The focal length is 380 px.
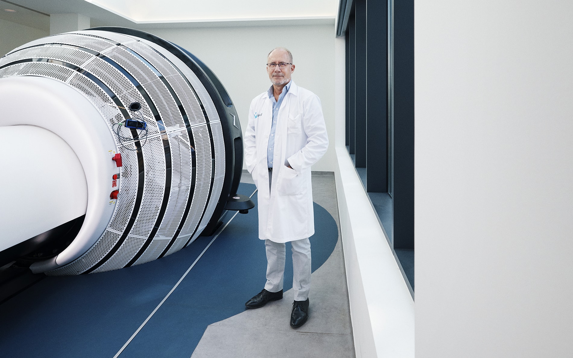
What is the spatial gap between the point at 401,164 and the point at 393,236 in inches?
10.9

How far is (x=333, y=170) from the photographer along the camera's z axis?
23.9ft

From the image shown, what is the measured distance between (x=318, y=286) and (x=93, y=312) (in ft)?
4.42

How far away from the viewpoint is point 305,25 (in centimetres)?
694

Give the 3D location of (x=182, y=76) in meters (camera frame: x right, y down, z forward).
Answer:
(-0.74, -0.73, 2.70)

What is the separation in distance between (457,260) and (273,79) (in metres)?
1.84

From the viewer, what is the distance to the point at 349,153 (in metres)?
5.29

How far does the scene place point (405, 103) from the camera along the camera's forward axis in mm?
1376

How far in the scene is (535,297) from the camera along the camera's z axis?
0.28 meters

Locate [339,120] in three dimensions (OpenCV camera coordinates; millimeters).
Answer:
(856, -951, 6199)

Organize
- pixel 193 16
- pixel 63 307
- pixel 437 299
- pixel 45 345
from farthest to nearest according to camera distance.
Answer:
pixel 193 16 > pixel 63 307 > pixel 45 345 > pixel 437 299

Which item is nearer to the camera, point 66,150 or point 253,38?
point 66,150

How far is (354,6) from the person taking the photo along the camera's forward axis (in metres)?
4.22

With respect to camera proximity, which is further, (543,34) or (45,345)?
(45,345)

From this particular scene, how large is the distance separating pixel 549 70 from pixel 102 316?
2.35m

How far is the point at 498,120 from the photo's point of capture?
0.35m

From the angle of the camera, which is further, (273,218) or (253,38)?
(253,38)

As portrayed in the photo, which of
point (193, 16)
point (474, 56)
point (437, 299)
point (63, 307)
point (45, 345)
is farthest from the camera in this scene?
point (193, 16)

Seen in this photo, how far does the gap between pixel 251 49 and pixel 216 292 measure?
5.71 m

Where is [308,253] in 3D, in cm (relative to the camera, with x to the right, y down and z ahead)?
(13, 43, 220)

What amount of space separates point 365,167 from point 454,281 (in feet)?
11.6

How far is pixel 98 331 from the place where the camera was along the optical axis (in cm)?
197

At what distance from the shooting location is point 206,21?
6797mm
